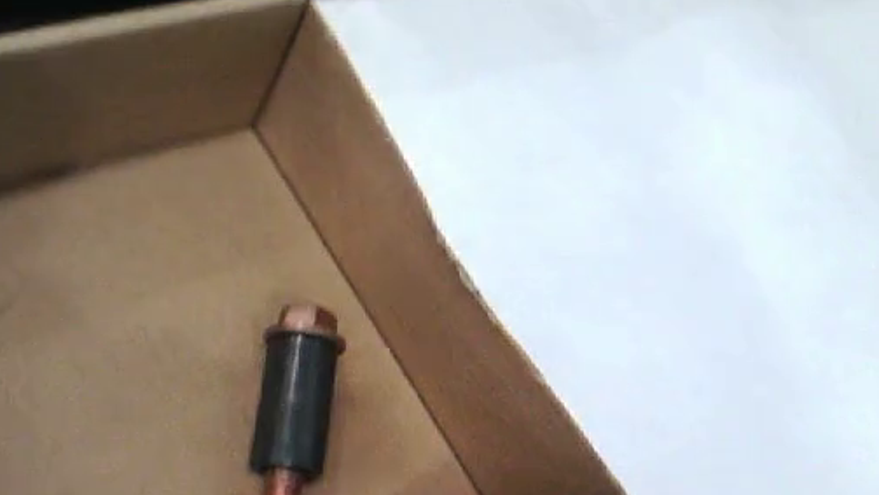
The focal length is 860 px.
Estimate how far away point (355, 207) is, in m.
0.223
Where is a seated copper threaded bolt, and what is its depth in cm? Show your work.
Location: (303, 341)
Edges: (252, 450), (324, 458)
Size in pixels = √((324 - 252)² + (458 - 450)²) = 72 px
Physical size ≈ 1.8 cm
Distance = focal length × physical size / size in pixels = 860 × 1.8 / 72 = 21.5 cm
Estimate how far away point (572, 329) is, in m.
0.279
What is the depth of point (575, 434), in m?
0.199
